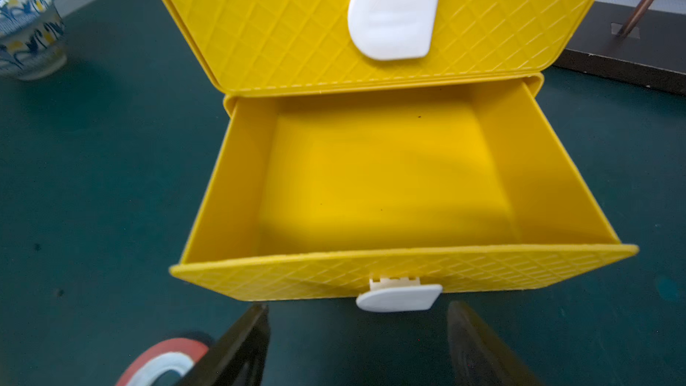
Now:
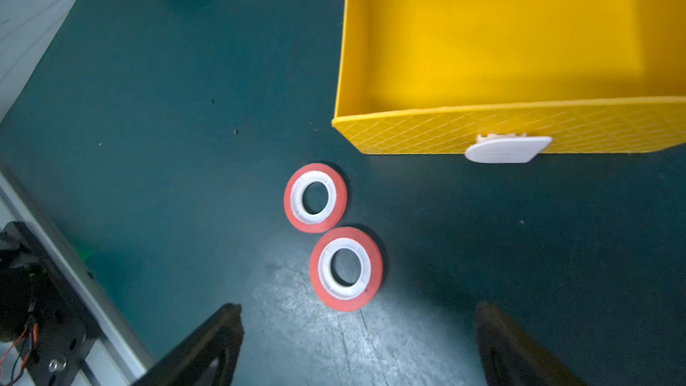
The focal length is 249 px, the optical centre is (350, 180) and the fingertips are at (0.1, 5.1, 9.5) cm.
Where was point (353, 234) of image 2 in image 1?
out of view
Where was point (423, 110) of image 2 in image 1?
[291, 256]
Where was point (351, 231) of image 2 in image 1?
out of view
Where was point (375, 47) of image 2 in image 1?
[272, 179]
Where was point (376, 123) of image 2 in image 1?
[234, 271]
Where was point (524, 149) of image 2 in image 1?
[419, 297]
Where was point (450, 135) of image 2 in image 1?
[338, 280]
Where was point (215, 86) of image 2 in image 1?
[52, 225]
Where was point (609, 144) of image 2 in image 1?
[501, 284]
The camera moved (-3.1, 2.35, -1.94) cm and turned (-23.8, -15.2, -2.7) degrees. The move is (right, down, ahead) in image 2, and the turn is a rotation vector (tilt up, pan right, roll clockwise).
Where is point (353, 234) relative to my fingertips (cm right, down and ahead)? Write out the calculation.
Match in image 1: out of view, so can't triangulate
Depth: about 18.4 cm
Right of the camera: about 0.2 cm
Down from the camera: about 3.7 cm
From the fingertips = (right, down, depth) - fingertips = (0.2, 3.7, 18.4) - (0.1, 5.1, 9.5) = (0.1, -1.4, 8.9) cm
Would the fingertips close on that exact spot? no
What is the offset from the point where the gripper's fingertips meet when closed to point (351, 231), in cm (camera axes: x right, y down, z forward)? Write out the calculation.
Match in image 1: out of view, so can't triangulate
Depth: about 18.5 cm
Right of the camera: about 0.0 cm
Down from the camera: about 3.5 cm
From the fingertips = (right, down, depth) - fingertips = (0.0, 3.5, 18.5) - (0.1, 5.1, 9.5) = (-0.1, -1.6, 9.0) cm
Would the fingertips close on that exact spot? no
